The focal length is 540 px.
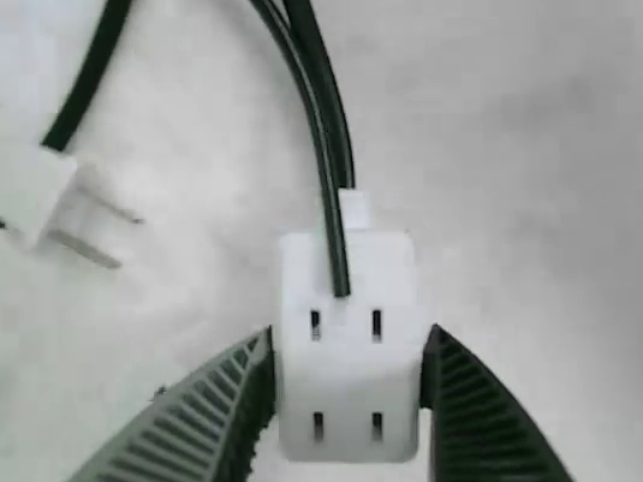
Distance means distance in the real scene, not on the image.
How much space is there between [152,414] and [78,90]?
2.93 inches

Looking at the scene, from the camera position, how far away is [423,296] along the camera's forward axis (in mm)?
135

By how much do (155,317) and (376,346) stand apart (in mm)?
63

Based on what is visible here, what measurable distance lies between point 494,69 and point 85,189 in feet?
0.325

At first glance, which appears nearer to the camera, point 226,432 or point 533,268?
point 226,432

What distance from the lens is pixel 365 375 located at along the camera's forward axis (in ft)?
0.362

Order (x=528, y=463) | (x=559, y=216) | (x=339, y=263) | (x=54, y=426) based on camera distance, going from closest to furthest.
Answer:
(x=528, y=463)
(x=339, y=263)
(x=559, y=216)
(x=54, y=426)

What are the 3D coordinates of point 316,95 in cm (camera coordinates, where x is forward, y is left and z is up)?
(11.2, 0.1, 3.0)

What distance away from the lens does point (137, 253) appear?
0.136m

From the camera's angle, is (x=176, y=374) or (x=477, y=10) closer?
(x=477, y=10)

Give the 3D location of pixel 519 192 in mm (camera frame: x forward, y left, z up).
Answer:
(127, -46, 11)

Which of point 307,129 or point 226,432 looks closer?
point 226,432

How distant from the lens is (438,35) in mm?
118

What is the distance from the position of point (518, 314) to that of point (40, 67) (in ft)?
0.418

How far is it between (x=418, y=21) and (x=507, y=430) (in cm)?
8.3

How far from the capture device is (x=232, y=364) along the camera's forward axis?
0.107 m

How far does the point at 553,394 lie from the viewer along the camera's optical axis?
0.140 metres

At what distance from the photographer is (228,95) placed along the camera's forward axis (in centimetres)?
12.4

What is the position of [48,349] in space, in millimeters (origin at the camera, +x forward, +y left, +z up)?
(145, 74, -29)

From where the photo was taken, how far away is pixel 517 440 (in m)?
0.088

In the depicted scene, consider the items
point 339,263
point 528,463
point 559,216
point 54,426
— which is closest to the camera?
point 528,463

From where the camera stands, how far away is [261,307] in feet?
0.453

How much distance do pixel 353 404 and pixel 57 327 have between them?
0.084 metres
